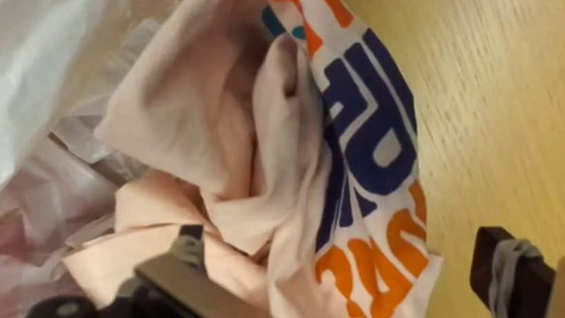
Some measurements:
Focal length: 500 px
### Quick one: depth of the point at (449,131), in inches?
12.1 inches

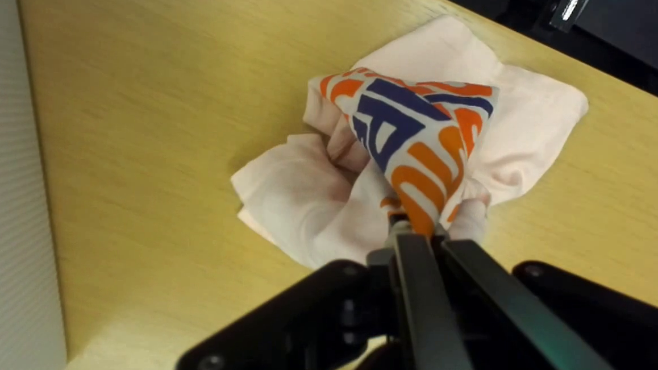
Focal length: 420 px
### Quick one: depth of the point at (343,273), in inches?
4.3 inches

